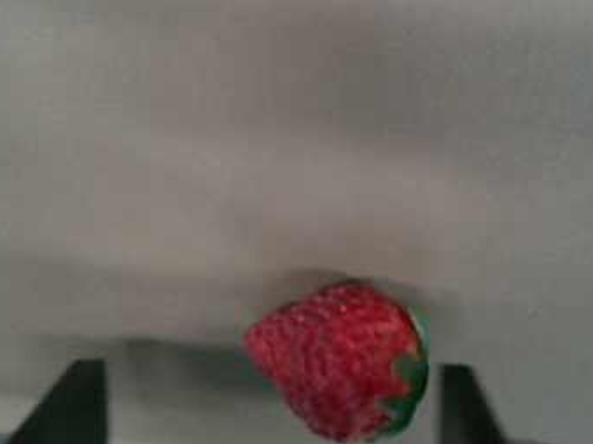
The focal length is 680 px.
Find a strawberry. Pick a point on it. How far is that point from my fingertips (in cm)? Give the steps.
Where the fingertips would meet: pixel (278, 387), depth: about 16.4 cm
Strawberry: pixel (336, 355), depth: about 13.4 cm
Ahead = object depth - fingertip depth = 13.4 - 16.4 = -3.0 cm
Right of the fingertips: about 1.4 cm
Down from the fingertips: about -1.7 cm
Distance = sqrt(ahead^2 + right^2 + down^2) = sqrt((-3.0)^2 + 1.4^2 + (-1.7)^2) = 3.7 cm
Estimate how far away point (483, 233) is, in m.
0.148
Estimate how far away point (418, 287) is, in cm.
15.3
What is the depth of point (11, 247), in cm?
14.8
